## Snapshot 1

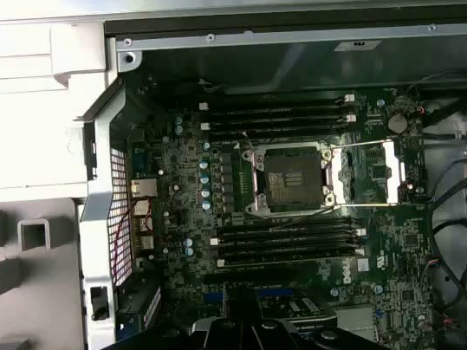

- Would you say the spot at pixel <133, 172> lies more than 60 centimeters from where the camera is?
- No
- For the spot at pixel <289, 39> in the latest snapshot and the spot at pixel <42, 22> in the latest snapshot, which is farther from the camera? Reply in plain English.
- My answer is the spot at pixel <42, 22> in the latest snapshot.
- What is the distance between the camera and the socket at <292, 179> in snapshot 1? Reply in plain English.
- Depth: 35.8 centimeters.
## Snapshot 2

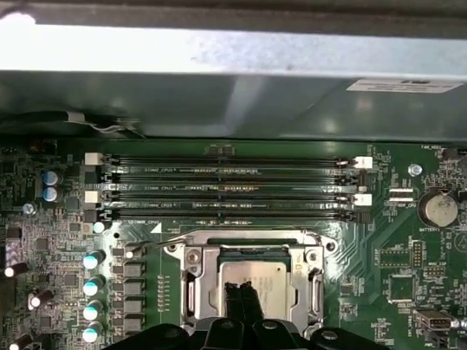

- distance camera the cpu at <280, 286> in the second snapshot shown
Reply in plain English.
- The depth is 19.9 centimeters.
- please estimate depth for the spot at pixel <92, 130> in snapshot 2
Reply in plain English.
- About 18.9 centimeters.
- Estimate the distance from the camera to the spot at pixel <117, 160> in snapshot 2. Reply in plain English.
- Its depth is about 19.7 centimeters.
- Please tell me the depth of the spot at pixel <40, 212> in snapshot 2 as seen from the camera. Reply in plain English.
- Around 19.7 centimeters.
